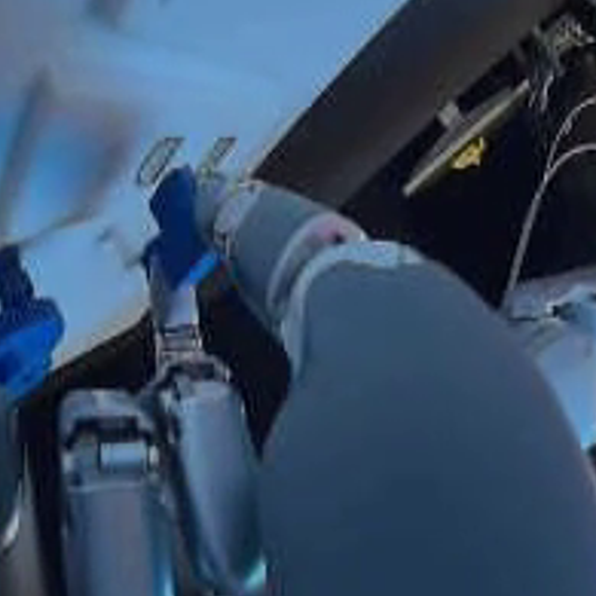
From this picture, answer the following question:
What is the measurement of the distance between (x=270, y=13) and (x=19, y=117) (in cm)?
8.3

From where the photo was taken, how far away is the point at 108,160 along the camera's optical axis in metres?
0.128

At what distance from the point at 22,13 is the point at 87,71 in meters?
0.025

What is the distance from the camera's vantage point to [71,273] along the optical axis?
0.182 meters

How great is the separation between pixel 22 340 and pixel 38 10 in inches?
5.06

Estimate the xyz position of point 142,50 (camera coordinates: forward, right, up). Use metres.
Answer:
(0.102, -0.042, 0.056)

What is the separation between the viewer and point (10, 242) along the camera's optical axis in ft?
0.384

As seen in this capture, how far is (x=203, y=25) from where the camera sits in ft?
0.365

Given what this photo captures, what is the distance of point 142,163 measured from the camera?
0.145 meters

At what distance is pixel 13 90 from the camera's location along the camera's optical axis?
0.265 feet

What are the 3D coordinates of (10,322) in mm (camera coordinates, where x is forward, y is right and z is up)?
(150, -123, -6)

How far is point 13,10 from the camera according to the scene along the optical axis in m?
0.066

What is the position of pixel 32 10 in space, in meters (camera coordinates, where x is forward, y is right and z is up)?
(0.070, -0.055, 0.051)

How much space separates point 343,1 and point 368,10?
25mm

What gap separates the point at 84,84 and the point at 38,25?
2.2 centimetres

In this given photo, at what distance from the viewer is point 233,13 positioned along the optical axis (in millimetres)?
116

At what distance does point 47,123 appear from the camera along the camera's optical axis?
95 millimetres
